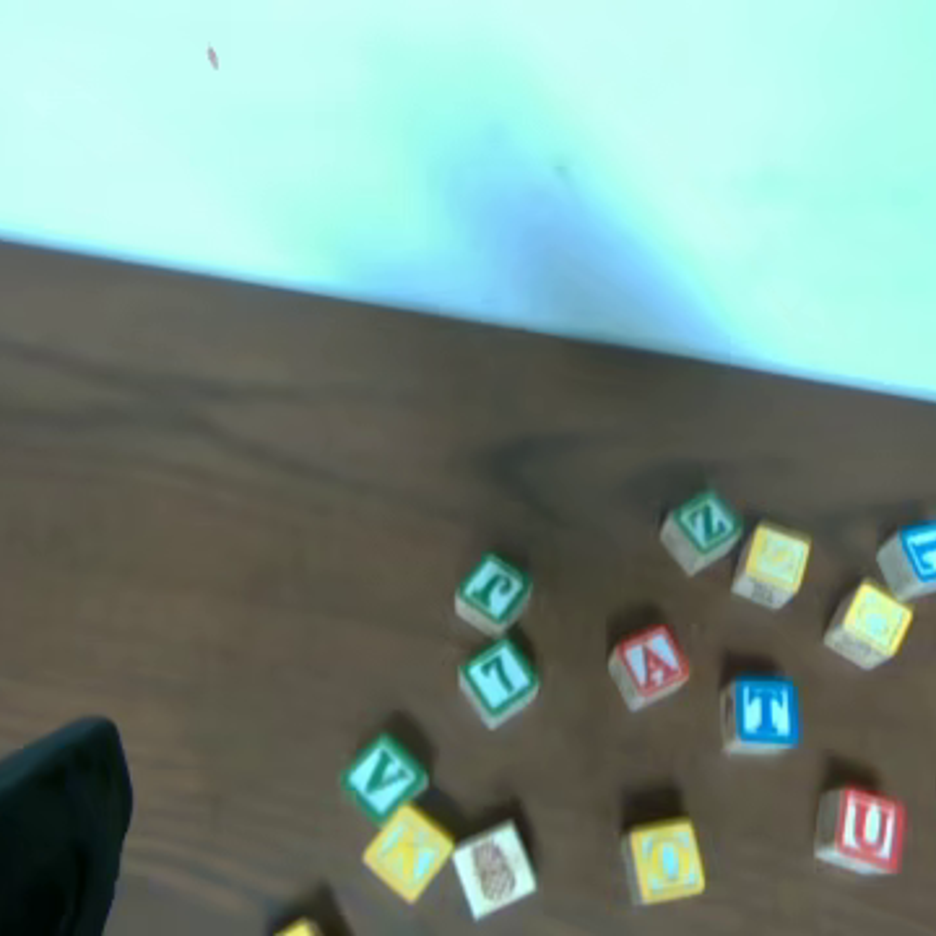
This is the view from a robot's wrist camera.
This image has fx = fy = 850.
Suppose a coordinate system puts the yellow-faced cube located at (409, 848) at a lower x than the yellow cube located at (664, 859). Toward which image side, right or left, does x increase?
Right.
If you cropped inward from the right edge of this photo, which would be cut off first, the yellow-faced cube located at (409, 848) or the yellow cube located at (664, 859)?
The yellow cube.
